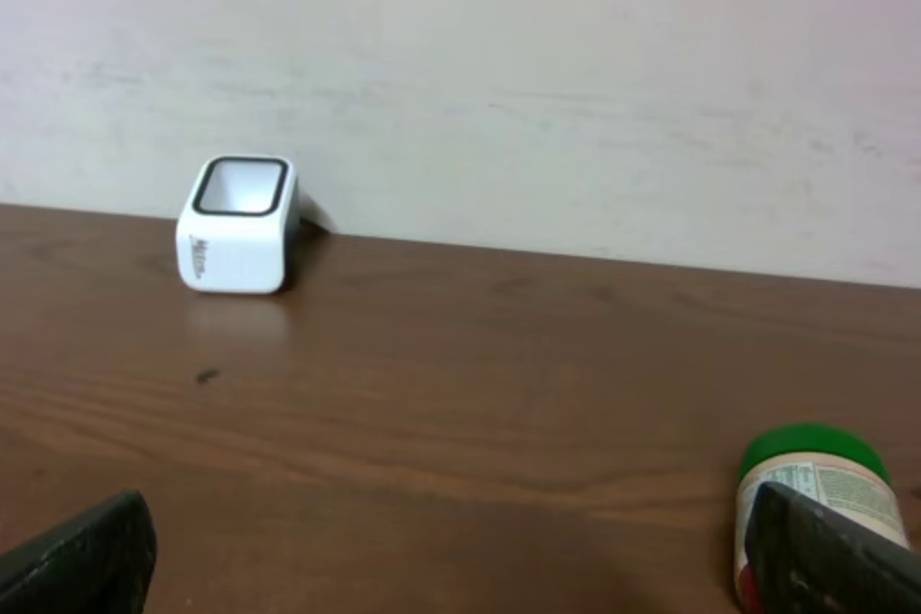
How far does the hand need to go straight ahead to be even with the green-lidded jar?
=> 14.9 centimetres
How far should you strafe to line up with the green-lidded jar?
=> Right: 17.0 centimetres
